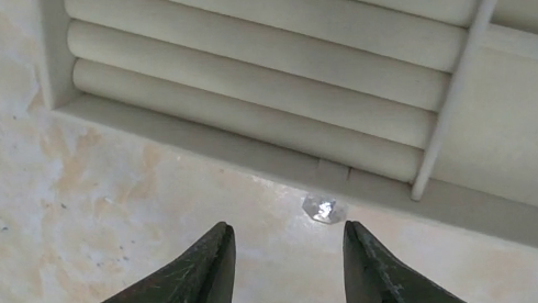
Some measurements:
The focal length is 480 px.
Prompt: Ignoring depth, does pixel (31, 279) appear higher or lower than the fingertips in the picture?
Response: lower

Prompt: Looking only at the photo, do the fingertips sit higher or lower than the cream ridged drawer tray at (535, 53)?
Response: lower

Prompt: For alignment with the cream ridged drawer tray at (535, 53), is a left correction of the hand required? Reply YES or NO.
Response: NO

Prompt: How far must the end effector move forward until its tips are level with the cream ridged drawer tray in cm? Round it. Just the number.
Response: 5

